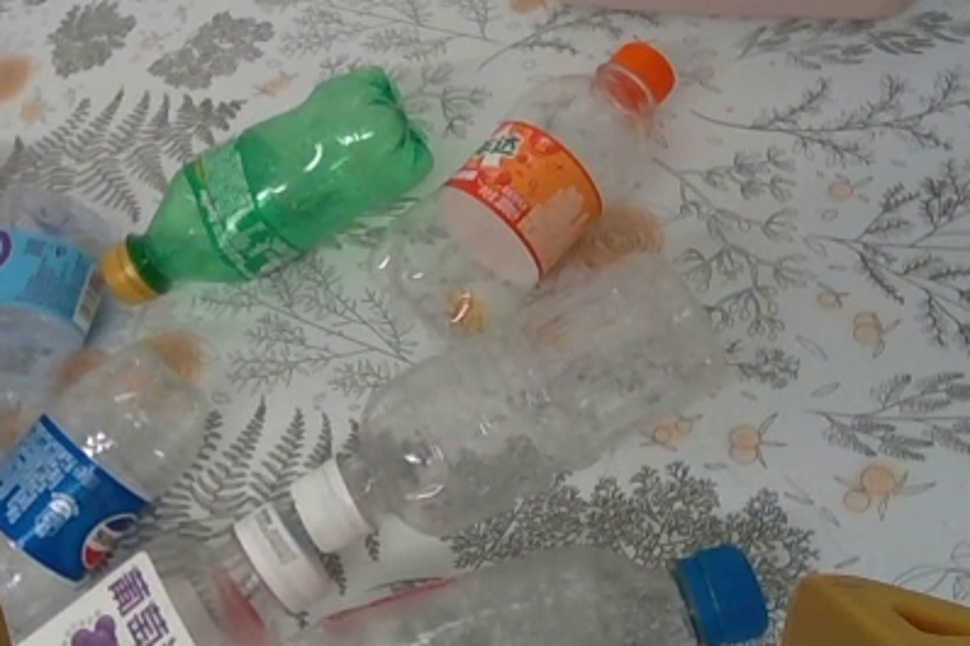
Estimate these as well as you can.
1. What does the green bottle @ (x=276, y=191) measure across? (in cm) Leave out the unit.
5.8
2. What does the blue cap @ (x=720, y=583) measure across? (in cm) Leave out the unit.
2.2
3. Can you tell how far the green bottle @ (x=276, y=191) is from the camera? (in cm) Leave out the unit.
41.7
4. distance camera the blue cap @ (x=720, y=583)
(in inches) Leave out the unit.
11.9
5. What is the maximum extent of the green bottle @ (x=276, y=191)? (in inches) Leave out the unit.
6.2
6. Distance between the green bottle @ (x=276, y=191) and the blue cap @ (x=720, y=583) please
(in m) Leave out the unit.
0.234
